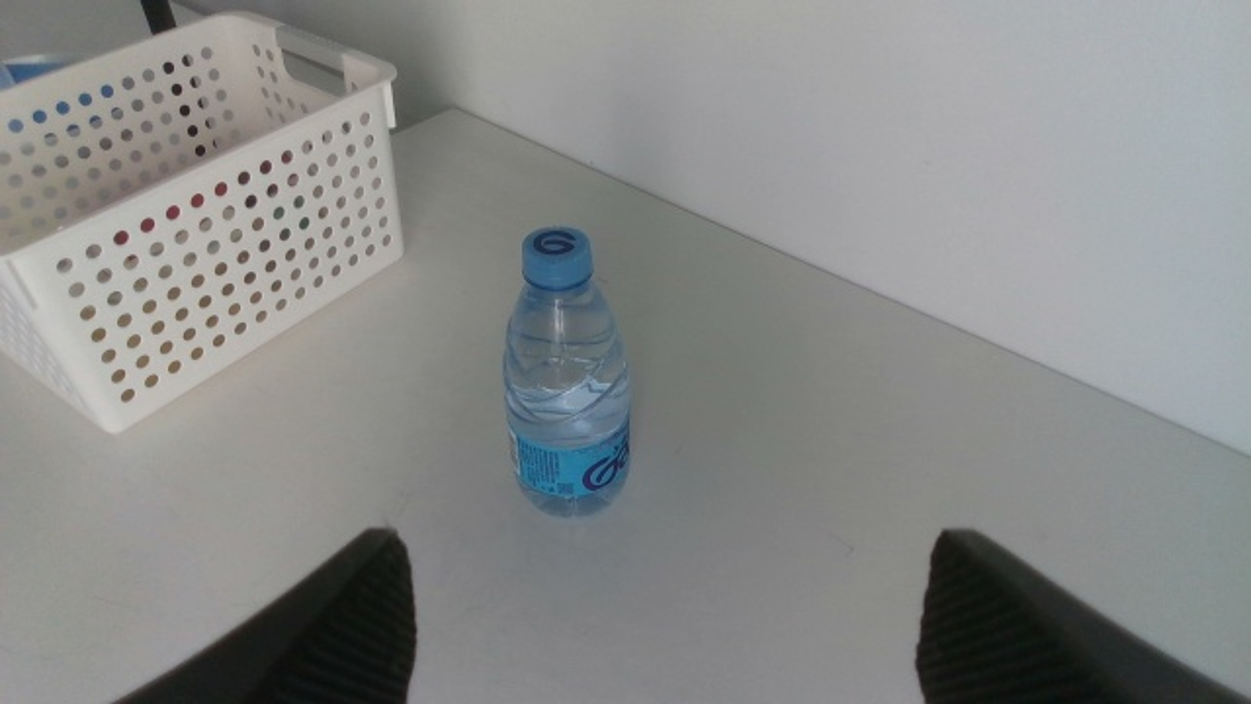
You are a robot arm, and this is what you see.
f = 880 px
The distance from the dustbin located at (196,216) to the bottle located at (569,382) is 9.8 inches.
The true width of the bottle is 2.6 inches.
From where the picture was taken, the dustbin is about 20.0 inches away.
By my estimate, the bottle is 16.8 inches from the camera.
